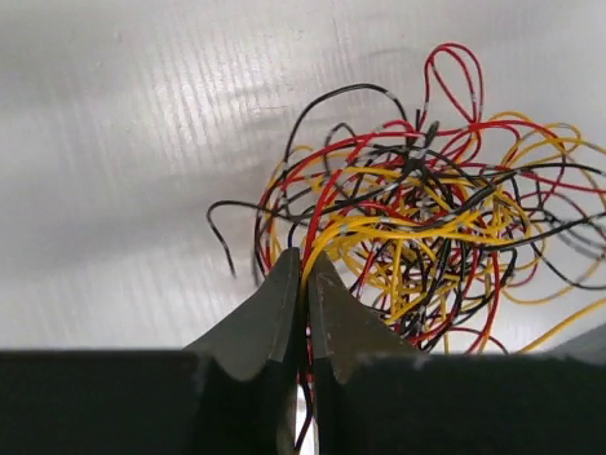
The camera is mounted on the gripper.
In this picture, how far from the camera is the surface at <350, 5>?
Roughly 0.215 metres.
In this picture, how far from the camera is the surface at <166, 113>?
Roughly 0.197 metres.
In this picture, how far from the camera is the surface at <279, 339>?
Roughly 0.083 metres.
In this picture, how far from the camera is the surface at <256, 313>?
Roughly 0.095 metres.
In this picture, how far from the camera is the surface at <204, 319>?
Roughly 0.222 metres.
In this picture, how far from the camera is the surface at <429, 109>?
Roughly 0.242 metres.
